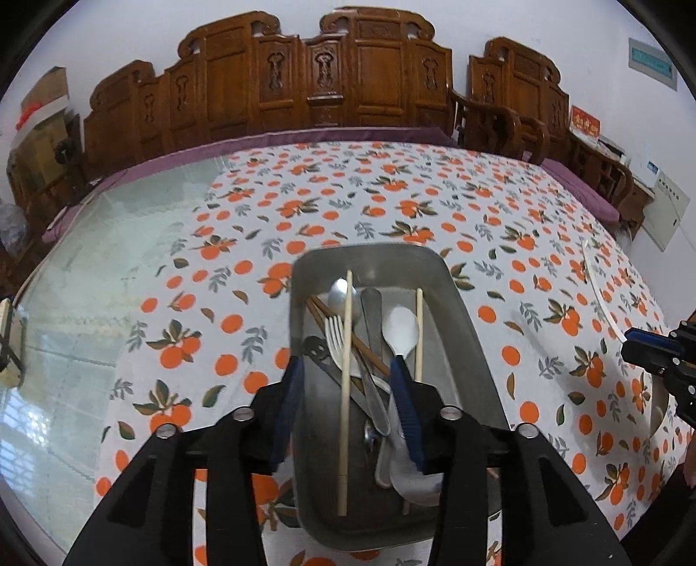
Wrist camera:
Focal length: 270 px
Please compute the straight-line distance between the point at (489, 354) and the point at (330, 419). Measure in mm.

approximately 147 mm

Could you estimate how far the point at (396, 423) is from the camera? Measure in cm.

approximately 15.4 cm

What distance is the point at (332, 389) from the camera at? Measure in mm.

approximately 191 mm

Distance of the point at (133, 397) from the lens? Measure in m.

approximately 0.173 m

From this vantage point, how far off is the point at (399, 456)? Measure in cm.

approximately 13.6 cm

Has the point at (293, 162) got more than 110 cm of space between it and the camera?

nope

